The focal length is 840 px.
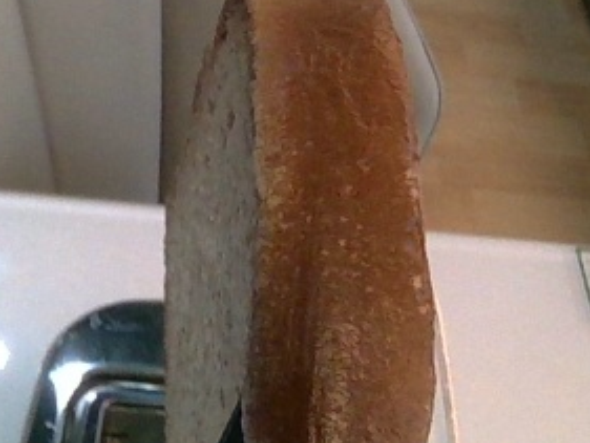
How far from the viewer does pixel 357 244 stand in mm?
80

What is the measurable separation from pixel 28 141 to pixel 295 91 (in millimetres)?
725

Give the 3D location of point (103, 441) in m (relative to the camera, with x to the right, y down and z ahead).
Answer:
(-0.081, 0.094, 0.351)

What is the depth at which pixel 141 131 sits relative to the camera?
0.835m

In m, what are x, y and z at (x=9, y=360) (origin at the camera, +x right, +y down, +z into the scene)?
(-0.199, 0.096, 0.569)

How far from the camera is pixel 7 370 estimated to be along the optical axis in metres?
0.563

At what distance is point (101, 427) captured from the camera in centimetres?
35.2

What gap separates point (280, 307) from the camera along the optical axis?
3.05 inches

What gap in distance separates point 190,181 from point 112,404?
0.247 meters

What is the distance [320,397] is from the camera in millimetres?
75

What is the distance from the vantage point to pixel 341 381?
0.247 feet

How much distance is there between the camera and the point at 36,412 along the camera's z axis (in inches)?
13.72

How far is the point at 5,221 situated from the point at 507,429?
0.406 meters

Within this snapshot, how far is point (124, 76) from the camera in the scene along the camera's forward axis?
0.796 metres

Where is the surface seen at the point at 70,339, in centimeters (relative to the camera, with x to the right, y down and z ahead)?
(-10.1, 5.3, 37.0)
